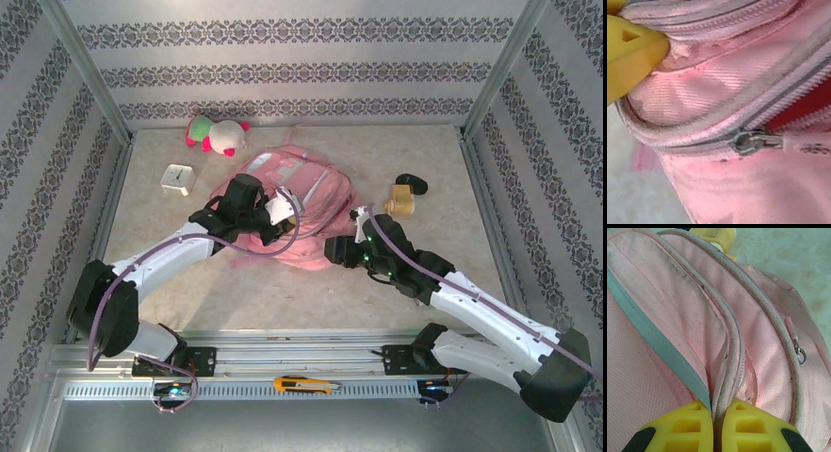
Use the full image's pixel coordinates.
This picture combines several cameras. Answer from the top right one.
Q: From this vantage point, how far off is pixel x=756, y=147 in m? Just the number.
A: 0.139
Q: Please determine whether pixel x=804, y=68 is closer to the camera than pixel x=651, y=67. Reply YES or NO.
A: YES.
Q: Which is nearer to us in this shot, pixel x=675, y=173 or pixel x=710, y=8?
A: pixel x=710, y=8
